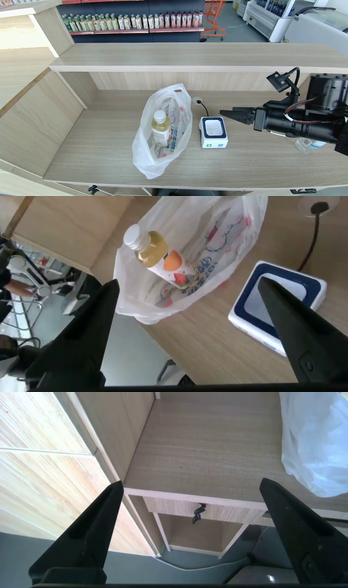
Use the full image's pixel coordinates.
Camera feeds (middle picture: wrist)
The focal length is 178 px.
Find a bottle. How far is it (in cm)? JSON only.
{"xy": [155, 253], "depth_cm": 30.1}
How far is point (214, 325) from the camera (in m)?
0.350
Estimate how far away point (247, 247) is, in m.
0.320
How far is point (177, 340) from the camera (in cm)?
38.5
